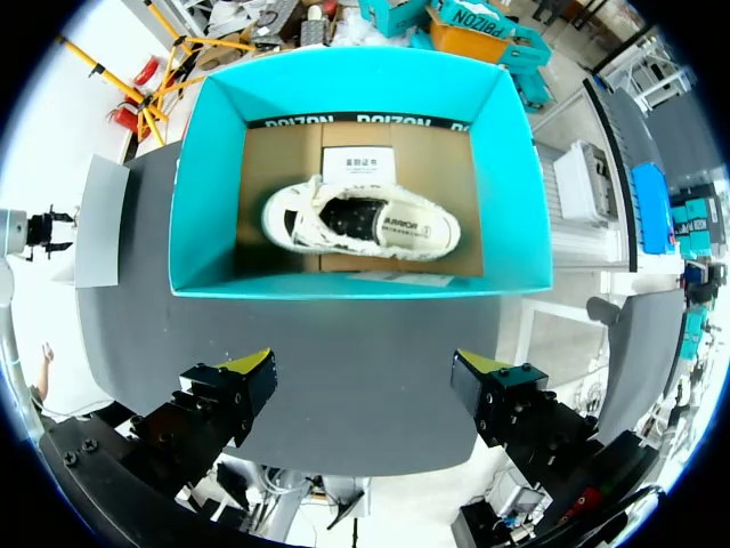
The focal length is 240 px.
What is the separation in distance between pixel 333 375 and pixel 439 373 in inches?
6.71

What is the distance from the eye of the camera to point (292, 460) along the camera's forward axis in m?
0.35

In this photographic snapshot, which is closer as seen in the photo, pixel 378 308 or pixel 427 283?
pixel 427 283

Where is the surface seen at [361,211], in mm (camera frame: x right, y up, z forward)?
(-7, 69, 276)

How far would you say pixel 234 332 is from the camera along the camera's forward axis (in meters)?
0.35

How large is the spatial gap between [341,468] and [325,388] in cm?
20.0

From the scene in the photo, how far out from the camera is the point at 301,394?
351 millimetres

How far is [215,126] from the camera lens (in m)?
0.24

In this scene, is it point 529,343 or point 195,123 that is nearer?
point 195,123

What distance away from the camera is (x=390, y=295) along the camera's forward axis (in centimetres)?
19.1

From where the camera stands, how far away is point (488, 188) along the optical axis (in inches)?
12.27

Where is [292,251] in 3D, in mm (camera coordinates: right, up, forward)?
(-109, 29, 343)

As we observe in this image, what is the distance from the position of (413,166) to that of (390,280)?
0.637 feet

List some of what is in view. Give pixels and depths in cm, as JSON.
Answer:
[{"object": "white shoe", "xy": [359, 220], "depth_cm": 27.3}, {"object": "teal shoebox", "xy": [353, 96], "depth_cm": 27.9}]

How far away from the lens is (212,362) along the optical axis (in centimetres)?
34.7

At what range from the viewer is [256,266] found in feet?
1.12

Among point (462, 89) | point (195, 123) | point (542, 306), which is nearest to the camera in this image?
point (195, 123)

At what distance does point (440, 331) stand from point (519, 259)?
16.3cm
